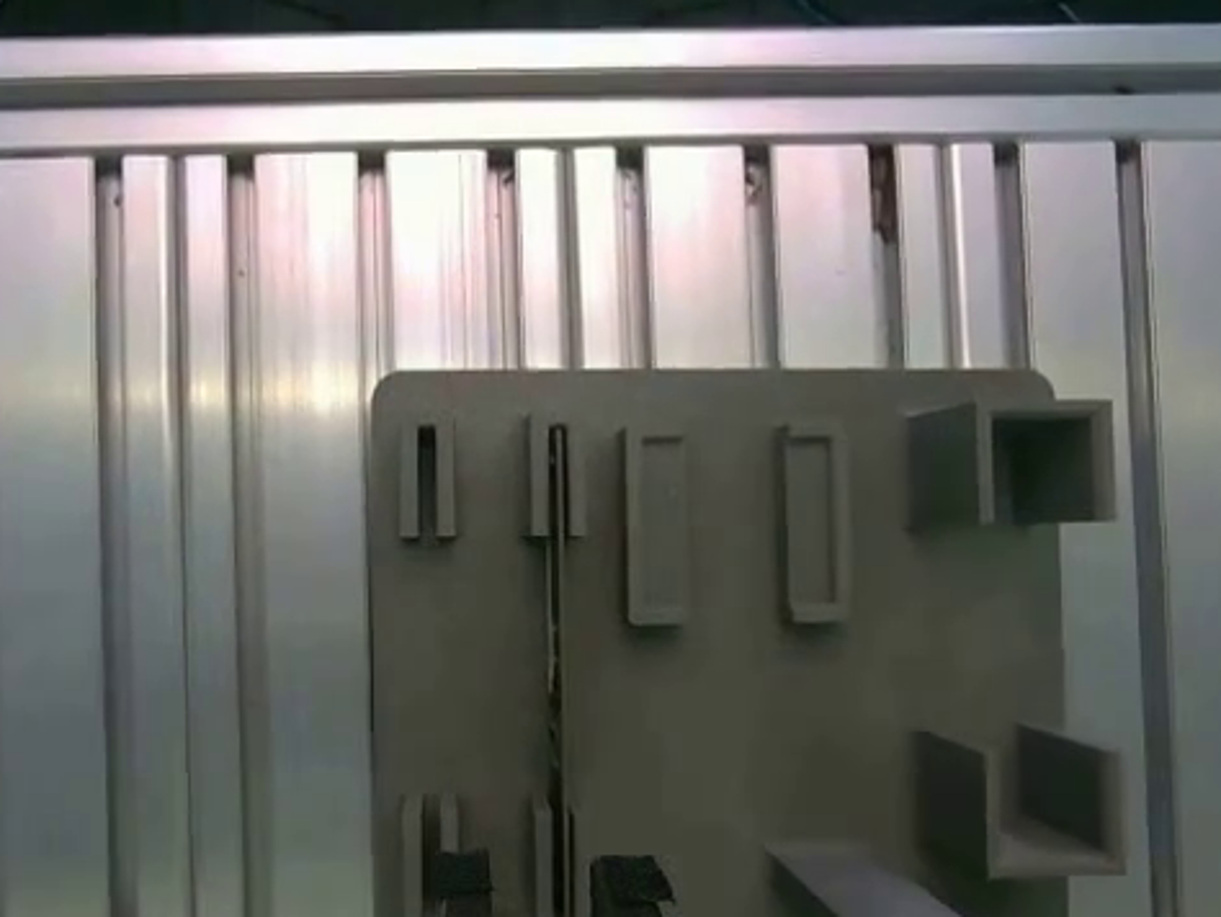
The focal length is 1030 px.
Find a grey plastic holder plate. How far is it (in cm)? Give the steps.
Position in the image: (753, 689)
Edges: (373, 737), (1058, 721)
Size in the image = √((1058 − 373)² + (737 − 721)²) = 685 px
Physical size ≈ 20.5 cm
Depth = focal length × physical size / size in the image = 1030 × 20.5 / 685 = 30.8 cm
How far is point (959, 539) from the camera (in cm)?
30.5
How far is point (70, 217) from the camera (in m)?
0.308
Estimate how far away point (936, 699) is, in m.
0.303
